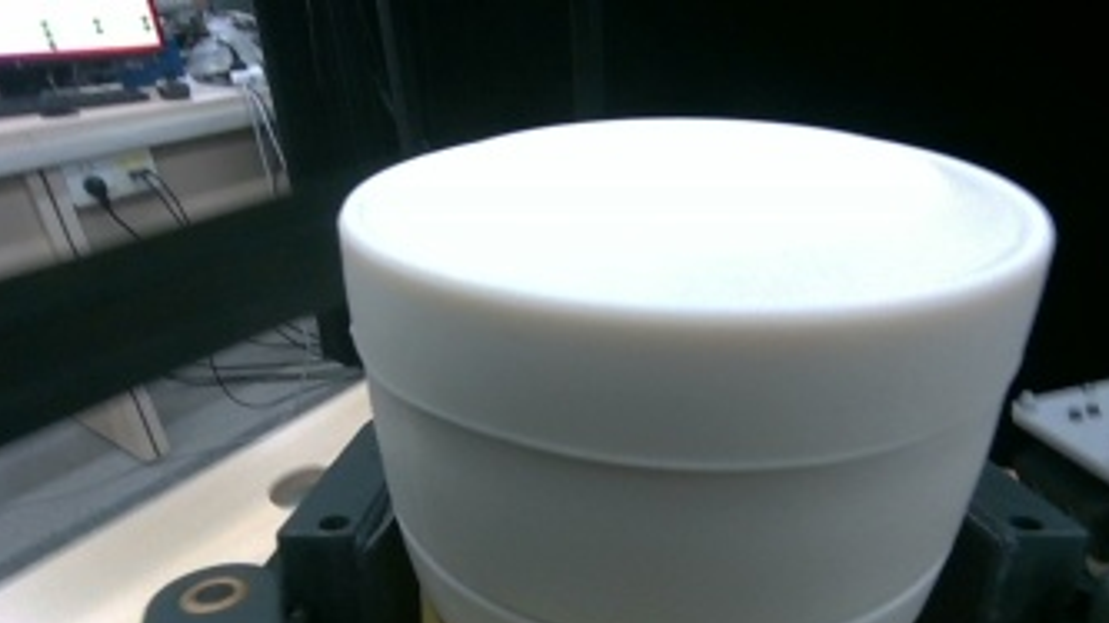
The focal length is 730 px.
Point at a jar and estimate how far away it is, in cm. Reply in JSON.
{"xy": [694, 451], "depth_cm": 5.1}
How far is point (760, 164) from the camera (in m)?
0.076
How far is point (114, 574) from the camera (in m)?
0.479
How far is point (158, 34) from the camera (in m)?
1.675
